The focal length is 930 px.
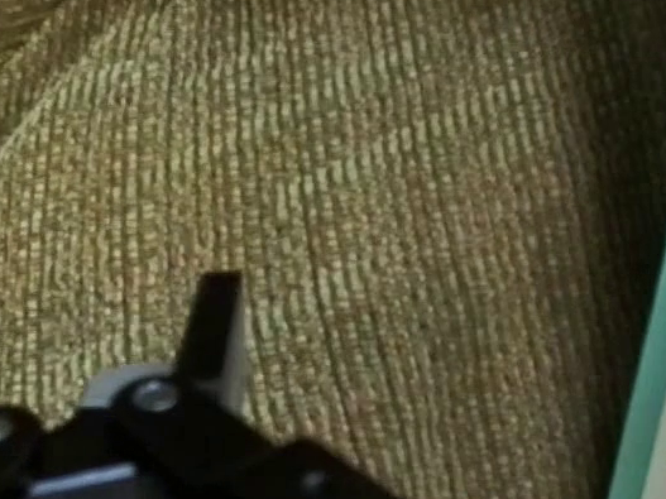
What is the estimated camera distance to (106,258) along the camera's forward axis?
0.20m

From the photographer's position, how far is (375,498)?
3.59 inches

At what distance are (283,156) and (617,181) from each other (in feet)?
0.25

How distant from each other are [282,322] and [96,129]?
0.07 metres

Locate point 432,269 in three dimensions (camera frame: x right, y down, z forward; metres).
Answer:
(0.022, 0.004, 0.205)

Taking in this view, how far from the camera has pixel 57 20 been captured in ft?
0.74

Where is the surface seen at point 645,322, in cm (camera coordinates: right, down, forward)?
(6.8, 1.6, 20.5)

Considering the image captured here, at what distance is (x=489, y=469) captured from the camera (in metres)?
0.19

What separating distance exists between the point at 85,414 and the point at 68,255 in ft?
0.31

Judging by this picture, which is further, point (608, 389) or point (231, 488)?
point (608, 389)

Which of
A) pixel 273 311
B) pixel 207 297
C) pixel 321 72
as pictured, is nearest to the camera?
pixel 207 297

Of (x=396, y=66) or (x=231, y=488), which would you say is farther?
(x=396, y=66)

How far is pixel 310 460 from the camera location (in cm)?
9.6

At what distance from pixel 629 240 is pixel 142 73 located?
0.12m

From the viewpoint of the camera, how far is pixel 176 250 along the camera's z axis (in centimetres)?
20.5

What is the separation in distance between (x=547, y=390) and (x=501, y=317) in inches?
0.71

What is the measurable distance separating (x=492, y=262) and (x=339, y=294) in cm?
3.5

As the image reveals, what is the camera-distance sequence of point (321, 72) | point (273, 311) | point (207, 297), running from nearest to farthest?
point (207, 297)
point (273, 311)
point (321, 72)

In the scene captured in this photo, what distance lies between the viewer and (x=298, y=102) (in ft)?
0.71

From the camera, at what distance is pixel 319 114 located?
8.51 inches

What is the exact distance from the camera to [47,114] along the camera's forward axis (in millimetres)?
219

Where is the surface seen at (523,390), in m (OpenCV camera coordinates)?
(0.040, 0.030, 0.197)
